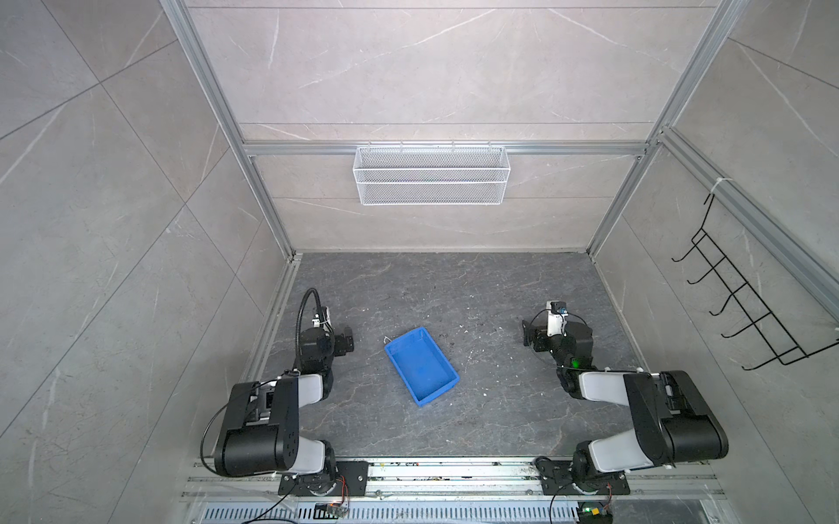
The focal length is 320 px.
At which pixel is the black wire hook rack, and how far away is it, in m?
(762, 318), 0.638 m
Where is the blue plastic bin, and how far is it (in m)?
(416, 357), 0.941 m
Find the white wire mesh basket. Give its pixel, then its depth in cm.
(401, 172), 92.8 cm
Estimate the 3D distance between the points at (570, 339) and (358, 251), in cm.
83.6
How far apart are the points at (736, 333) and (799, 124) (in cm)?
41.3
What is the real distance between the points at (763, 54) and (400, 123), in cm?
80.4
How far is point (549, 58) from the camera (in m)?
0.779
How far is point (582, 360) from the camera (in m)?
0.728
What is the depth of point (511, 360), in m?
0.952
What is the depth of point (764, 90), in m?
0.646
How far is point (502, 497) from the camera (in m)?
0.732
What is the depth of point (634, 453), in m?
0.528
